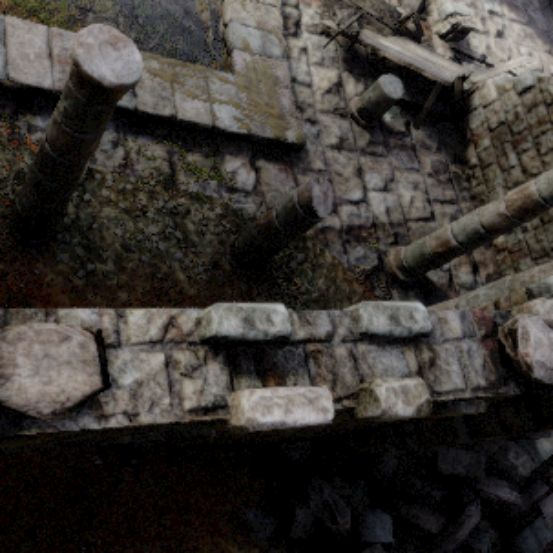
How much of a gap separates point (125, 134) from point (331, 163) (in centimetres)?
427

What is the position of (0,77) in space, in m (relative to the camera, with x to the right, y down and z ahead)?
(-4.02, -2.89, 8.01)

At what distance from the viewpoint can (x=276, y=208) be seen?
8480mm

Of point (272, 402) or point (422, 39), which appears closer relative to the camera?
point (272, 402)

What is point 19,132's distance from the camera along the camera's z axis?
324 inches

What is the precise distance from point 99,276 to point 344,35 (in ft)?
26.7

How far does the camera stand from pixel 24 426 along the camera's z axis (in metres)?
2.93

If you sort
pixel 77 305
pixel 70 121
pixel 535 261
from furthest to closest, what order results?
pixel 535 261, pixel 77 305, pixel 70 121

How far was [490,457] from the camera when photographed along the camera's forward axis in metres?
9.72

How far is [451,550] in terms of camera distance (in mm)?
8717

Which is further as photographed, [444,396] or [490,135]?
[490,135]

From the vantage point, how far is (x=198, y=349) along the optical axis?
3.64 m

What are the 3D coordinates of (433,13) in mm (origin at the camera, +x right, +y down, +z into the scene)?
(3676, -6413, 15173)

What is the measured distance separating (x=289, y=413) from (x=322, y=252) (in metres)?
7.33

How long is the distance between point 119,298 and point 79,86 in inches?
149

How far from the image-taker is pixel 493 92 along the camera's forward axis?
13.4 m

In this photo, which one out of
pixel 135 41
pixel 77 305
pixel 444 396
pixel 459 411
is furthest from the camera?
pixel 135 41

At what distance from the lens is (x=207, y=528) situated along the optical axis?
740cm

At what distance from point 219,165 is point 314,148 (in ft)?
7.60

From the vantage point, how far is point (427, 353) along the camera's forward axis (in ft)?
15.3

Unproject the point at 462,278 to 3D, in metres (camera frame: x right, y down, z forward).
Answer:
(3.61, 0.05, 12.43)

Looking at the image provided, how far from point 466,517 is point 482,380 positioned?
4.60 m

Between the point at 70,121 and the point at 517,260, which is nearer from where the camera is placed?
the point at 70,121
